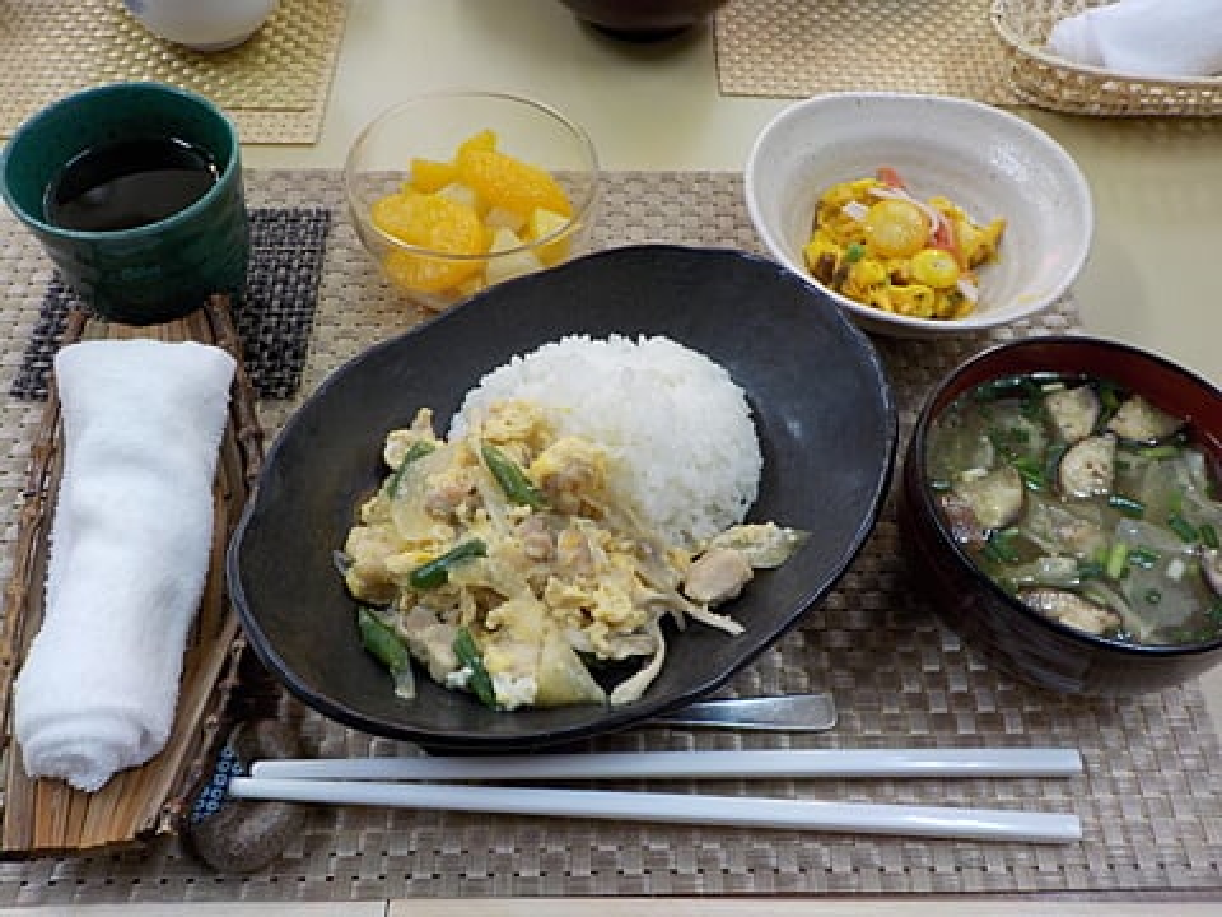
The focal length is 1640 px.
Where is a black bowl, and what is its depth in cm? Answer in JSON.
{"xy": [477, 337], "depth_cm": 53.2}
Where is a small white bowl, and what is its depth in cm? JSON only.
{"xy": [930, 169], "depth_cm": 60.6}
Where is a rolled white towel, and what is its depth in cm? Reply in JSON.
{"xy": [120, 554], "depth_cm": 45.5}
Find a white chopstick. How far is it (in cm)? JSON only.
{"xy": [681, 808], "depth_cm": 44.6}
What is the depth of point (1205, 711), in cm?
48.4
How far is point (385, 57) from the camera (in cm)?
69.4
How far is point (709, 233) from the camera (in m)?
0.608
